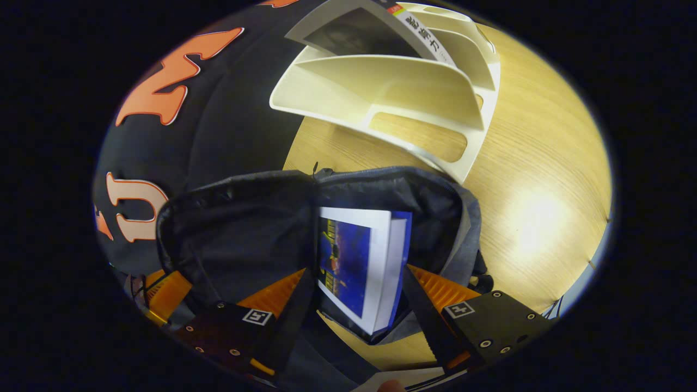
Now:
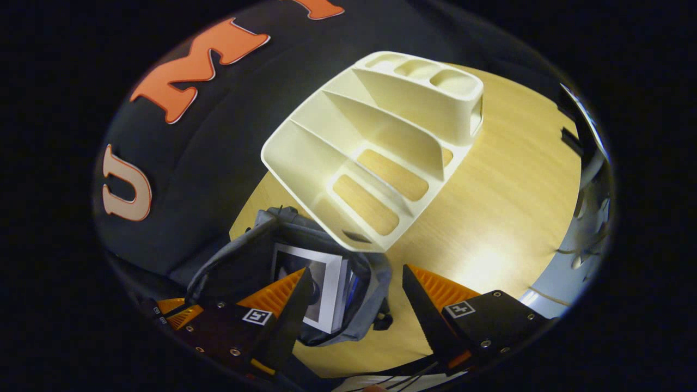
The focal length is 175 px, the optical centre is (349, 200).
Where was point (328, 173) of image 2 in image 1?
[359, 114]
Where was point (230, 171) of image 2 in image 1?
[250, 154]
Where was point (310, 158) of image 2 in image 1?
[332, 98]
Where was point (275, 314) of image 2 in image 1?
on the gripper
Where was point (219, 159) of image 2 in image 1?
[234, 145]
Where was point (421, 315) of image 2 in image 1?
on the gripper
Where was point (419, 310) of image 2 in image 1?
on the gripper
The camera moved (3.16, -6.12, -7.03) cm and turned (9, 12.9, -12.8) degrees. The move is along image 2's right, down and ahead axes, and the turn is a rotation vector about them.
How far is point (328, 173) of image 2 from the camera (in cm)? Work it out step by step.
Same point in image 1: (359, 114)
Lens distortion: too large to triangulate
Depth by eye ≈ 37.0 cm
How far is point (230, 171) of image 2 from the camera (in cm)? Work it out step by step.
Same point in image 1: (250, 154)
Lens distortion: too large to triangulate
Depth by eye ≈ 49.5 cm
